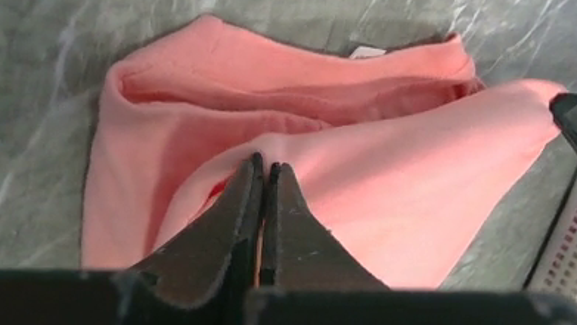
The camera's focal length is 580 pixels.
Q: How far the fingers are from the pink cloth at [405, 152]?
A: Straight-line range from the fingertips to the pink cloth: 10.1 centimeters.
